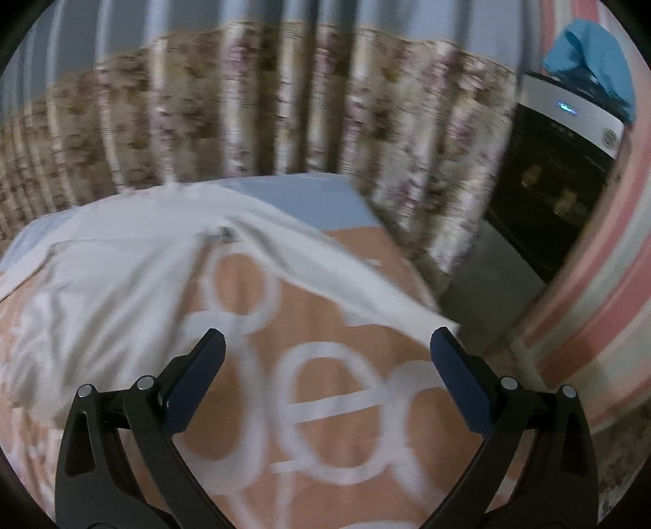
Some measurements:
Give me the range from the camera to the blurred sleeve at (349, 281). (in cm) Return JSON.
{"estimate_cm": 31.5}

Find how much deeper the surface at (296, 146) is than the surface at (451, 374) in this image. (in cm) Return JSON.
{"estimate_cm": 56.6}

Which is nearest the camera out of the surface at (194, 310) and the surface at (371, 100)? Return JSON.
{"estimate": "surface at (194, 310)"}

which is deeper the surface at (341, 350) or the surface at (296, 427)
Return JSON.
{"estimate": "surface at (341, 350)"}

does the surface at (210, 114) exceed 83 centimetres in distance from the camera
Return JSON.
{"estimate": false}

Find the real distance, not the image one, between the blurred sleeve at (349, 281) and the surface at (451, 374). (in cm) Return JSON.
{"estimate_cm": 23.4}

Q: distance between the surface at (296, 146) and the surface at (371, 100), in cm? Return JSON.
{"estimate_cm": 24.6}

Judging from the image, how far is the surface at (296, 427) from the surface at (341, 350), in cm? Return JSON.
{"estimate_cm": 9.4}

